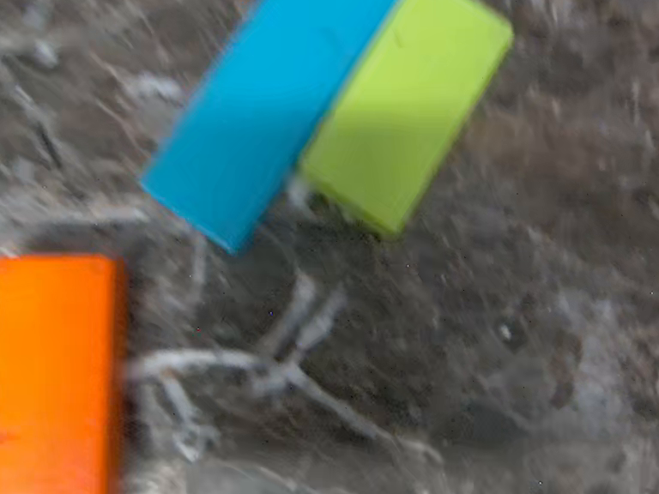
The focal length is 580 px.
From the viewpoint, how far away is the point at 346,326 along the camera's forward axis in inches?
6.24

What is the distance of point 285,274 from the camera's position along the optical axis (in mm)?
158

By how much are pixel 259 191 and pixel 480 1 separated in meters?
0.086

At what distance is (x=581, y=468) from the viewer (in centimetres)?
16.2

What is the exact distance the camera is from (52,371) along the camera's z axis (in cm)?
13.6

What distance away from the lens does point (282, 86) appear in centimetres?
14.7

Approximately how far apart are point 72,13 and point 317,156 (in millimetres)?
80

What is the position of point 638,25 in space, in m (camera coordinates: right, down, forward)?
(0.091, -0.061, 0.174)

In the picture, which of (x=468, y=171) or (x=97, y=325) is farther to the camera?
(x=468, y=171)

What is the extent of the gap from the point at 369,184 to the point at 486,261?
0.042 metres

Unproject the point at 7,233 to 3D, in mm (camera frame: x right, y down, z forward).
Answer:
(-86, -3, 150)

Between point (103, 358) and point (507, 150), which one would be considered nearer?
point (103, 358)

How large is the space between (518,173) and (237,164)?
80 millimetres

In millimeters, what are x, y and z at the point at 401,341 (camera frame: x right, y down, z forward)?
(19, 24, 160)

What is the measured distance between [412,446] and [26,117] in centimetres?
13.3

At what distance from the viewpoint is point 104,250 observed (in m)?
0.153

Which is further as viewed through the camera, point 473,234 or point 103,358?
point 473,234

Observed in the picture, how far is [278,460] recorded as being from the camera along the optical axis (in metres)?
0.154

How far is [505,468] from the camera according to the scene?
6.30 inches

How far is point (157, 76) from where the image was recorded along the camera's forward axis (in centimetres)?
15.8

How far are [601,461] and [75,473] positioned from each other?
0.446 ft
